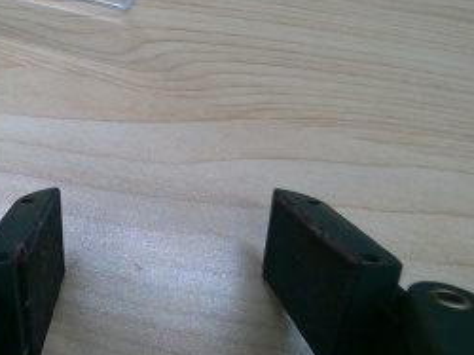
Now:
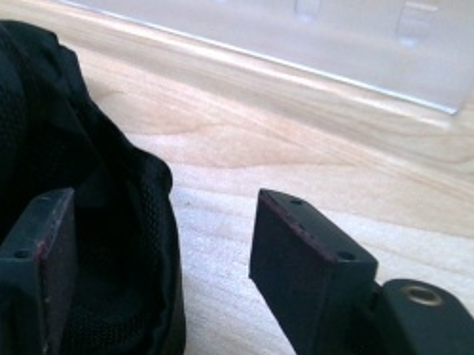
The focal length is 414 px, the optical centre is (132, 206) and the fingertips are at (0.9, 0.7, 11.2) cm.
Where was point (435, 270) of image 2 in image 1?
[86, 157]
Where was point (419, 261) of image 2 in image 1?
[72, 150]
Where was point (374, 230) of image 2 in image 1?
[32, 127]
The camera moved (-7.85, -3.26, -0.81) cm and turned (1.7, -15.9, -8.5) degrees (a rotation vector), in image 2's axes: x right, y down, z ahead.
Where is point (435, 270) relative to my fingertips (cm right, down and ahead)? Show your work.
Match in image 1: (86, 157)
Lens distortion: small
Without the rotation = (86, 157) rotated by (-1.7, 15.9, 8.5) degrees = (208, 171)
Shift in x = 208 - 435 = -227 px
Pixels from centre = 208 - 132 = 76 px
Depth = (focal length * move right - pixels from centre * move ahead) / shift = (414 * (-7.85) - 76 * (-0.81)) / (-227) = (-3249.9 - (-61.56)) / (-227) = -3188.34 / (-227) = 14.0 cm
Right of the camera ~ 10.4 cm
Down from the camera ~ 2.2 cm
Offset = (right, down, depth) - fingertips = (10.4, 2.2, 14.0) - (0.9, 0.7, 11.2) = (9.5, 1.5, 2.8) cm
Between the fingers? no
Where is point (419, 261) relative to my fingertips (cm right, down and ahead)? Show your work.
Match in image 1: (72, 150)
Lens distortion: small
Without the rotation = (72, 150) rotated by (-1.7, 15.9, 8.5) degrees = (195, 163)
Shift in x = 195 - 419 = -224 px
Pixels from centre = 195 - 132 = 63 px
Depth = (focal length * move right - pixels from centre * move ahead) / shift = (414 * (-7.85) - 63 * (-0.81)) / (-224) = (-3249.9 - (-51.03)) / (-224) = -3198.87 / (-224) = 14.3 cm
Right of the camera ~ 10.1 cm
Down from the camera ~ 1.9 cm
Offset = (right, down, depth) - fingertips = (10.1, 1.9, 14.3) - (0.9, 0.7, 11.2) = (9.2, 1.2, 3.1) cm
Between the fingers? no
